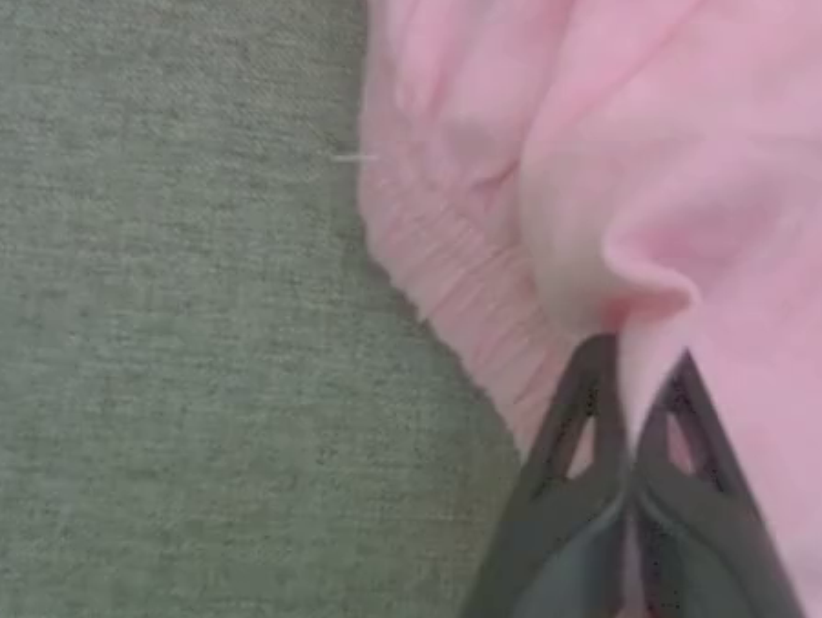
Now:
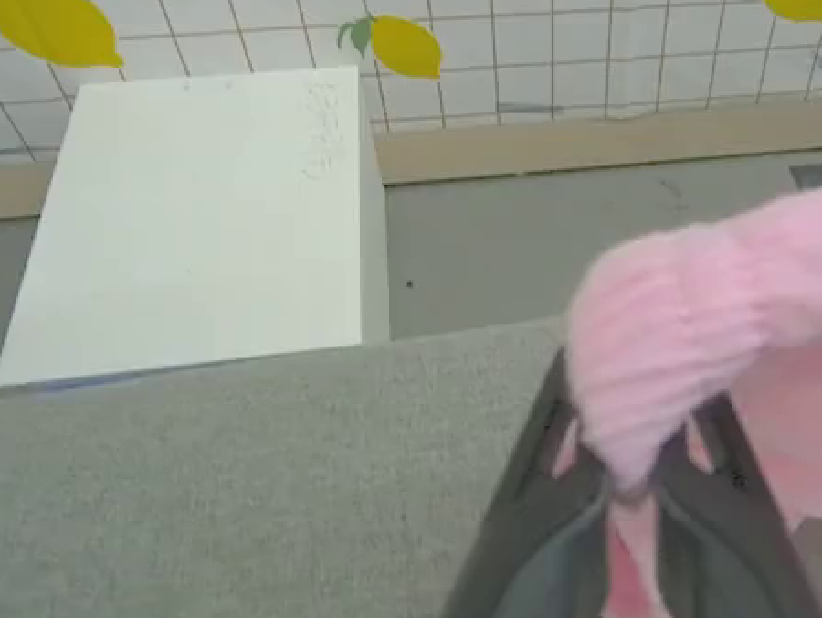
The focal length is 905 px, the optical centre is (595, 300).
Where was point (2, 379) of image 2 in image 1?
out of view
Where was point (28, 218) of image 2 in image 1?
out of view
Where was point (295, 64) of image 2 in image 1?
out of view
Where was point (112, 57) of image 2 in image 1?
out of view
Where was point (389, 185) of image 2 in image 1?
out of view
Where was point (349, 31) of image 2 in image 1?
out of view
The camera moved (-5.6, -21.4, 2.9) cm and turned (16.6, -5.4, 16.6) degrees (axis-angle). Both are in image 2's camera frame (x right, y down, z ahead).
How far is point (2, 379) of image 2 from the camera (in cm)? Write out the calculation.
Same point in image 1: out of view, so can't triangulate
Depth by eye ~ 50.2 cm
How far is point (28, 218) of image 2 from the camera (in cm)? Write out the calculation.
Same point in image 1: out of view, so can't triangulate
Depth by eye ~ 72.1 cm
